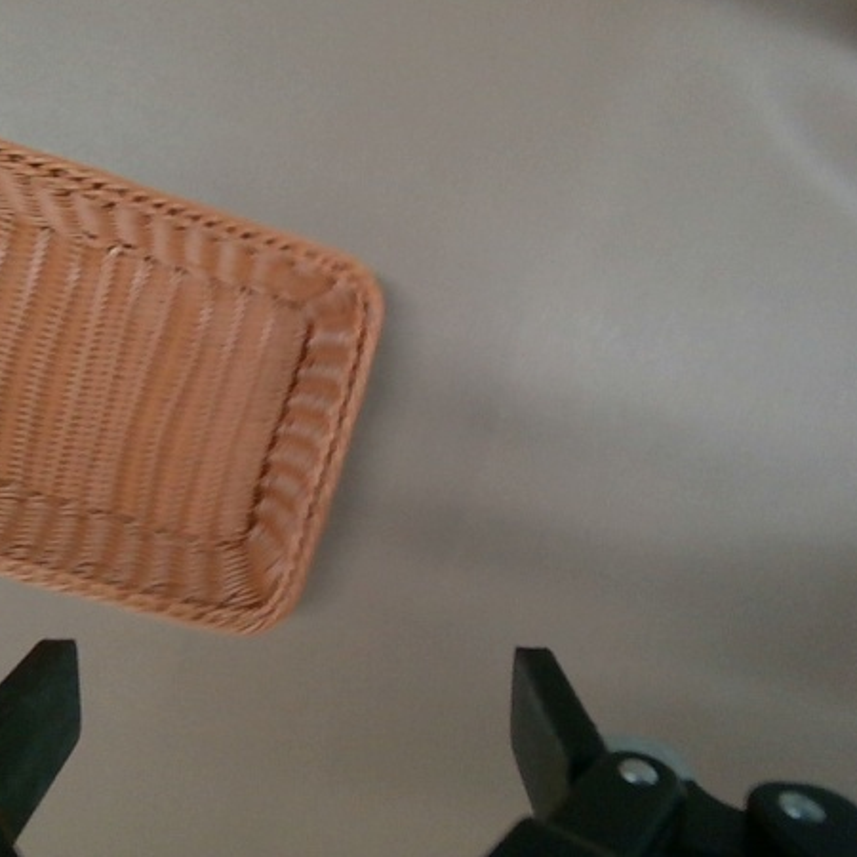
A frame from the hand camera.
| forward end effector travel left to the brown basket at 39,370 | 32 centimetres |
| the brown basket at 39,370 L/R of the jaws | left |
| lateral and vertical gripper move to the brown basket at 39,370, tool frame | 19 centimetres left, 6 centimetres up |
